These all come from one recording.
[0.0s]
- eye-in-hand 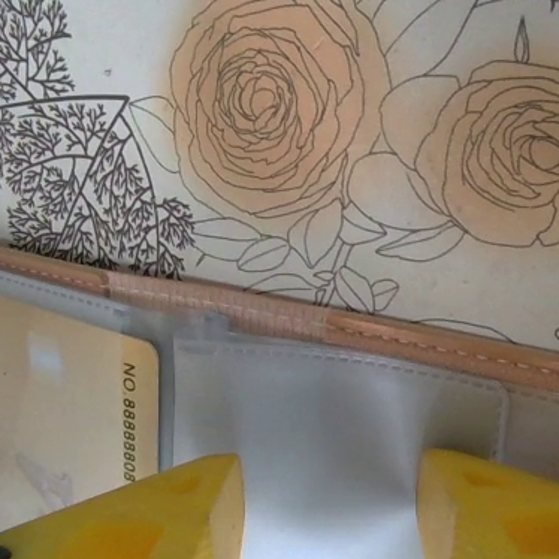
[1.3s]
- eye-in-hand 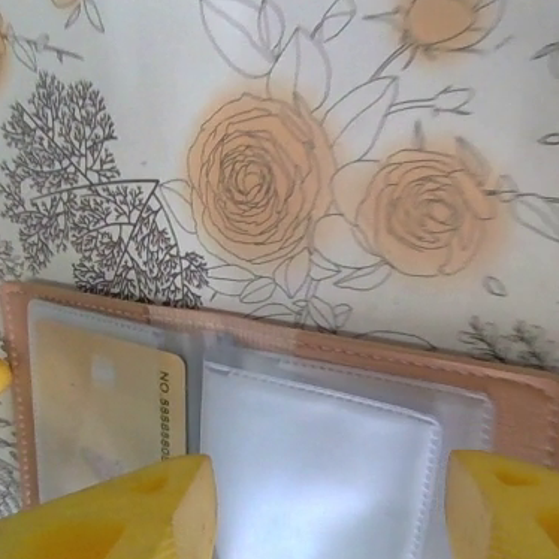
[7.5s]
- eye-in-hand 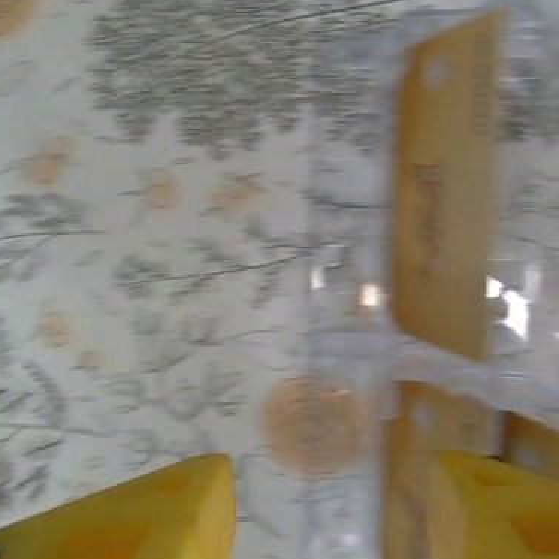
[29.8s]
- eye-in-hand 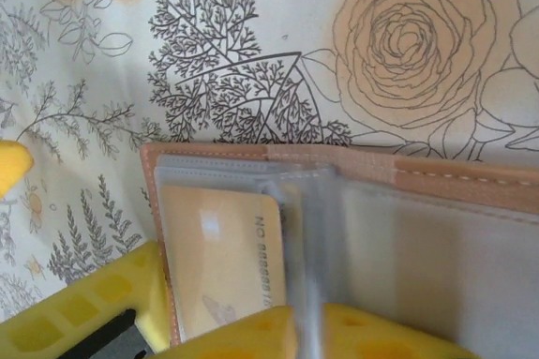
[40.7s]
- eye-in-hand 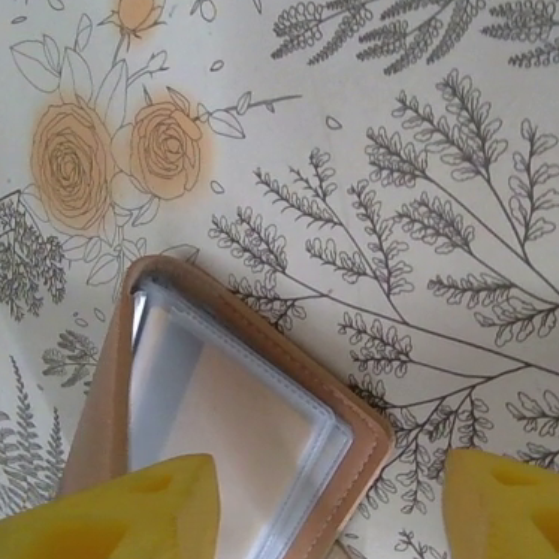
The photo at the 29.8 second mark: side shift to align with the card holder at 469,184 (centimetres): 3.5 right
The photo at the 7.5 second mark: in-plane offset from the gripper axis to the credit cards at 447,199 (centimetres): 3.2 right, then 2.1 up
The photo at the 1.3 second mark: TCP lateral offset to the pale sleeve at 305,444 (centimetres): 0.5 left
